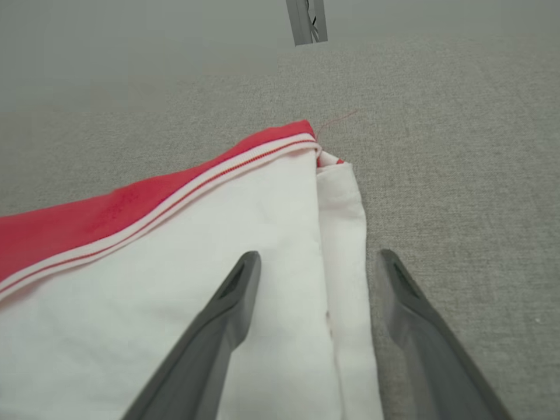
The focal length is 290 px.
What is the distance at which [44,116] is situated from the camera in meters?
0.334

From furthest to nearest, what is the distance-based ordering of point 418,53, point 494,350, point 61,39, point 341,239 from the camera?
point 61,39
point 418,53
point 341,239
point 494,350

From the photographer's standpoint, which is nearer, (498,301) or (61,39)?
(498,301)

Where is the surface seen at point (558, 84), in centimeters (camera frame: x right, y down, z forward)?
(18.4, -8.4, 17.3)

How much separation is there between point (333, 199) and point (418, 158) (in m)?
0.059

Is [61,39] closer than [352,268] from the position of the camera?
No

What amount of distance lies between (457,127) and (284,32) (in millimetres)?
528

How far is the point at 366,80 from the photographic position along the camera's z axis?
0.222 metres

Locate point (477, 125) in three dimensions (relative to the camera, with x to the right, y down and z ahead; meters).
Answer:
(0.115, -0.050, 0.160)

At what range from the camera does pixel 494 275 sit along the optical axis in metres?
0.104

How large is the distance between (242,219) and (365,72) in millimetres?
176

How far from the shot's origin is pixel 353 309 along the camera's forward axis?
0.107 m

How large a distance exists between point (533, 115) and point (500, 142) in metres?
0.036

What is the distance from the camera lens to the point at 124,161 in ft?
0.707

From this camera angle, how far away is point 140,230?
0.143 metres

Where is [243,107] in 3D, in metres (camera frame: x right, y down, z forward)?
(-0.027, -0.077, 0.231)

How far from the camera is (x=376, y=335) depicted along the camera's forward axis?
0.104 m

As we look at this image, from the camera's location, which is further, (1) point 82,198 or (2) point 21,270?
(1) point 82,198

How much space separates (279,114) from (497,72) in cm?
16.1

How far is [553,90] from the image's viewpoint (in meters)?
0.170

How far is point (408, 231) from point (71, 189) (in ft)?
0.700

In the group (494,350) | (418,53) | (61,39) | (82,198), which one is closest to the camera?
(494,350)

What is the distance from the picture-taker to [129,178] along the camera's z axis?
20.0 cm
